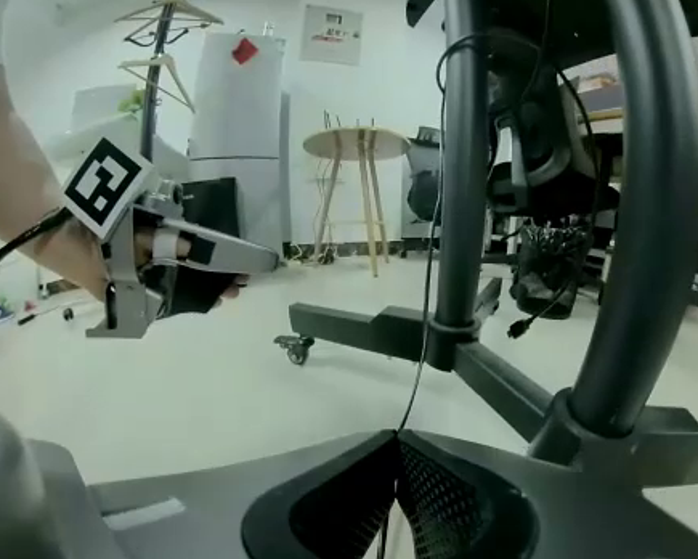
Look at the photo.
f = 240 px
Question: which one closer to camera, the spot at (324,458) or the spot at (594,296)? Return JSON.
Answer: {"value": "spot at (324,458)"}

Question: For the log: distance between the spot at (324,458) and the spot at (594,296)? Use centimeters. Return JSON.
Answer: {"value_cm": 131.2}

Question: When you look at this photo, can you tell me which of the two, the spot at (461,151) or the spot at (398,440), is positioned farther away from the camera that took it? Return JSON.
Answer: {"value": "spot at (461,151)"}

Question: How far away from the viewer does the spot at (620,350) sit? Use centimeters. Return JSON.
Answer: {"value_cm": 7.9}

